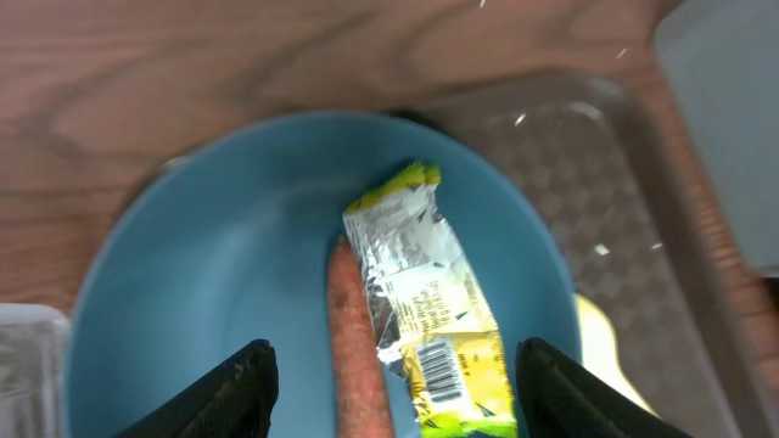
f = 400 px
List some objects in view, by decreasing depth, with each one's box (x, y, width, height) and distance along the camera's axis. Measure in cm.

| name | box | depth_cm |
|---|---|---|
| brown metal tray | [413, 72, 364, 366] | 23.6 |
| blue plate | [63, 113, 518, 325] | 19.6 |
| yellow and silver packet | [343, 163, 174, 275] | 18.6 |
| reddish brown stick | [327, 238, 67, 200] | 16.9 |
| yellow object | [402, 331, 115, 107] | 16.8 |
| clear plastic container | [0, 304, 69, 134] | 16.1 |

